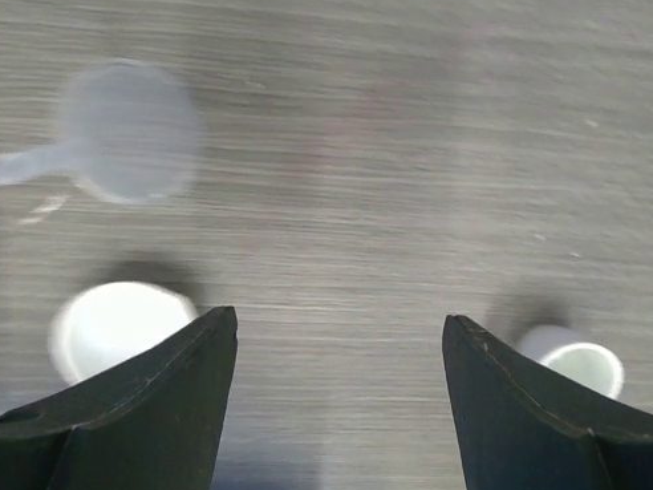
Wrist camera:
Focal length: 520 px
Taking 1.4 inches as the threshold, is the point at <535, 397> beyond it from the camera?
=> yes
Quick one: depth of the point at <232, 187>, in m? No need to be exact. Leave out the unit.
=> 0.24
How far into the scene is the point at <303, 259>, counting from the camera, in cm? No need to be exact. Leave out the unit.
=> 25
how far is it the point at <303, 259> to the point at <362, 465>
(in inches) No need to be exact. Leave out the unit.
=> 5
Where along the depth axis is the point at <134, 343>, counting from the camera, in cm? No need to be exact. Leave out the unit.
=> 25
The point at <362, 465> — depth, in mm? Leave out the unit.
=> 291
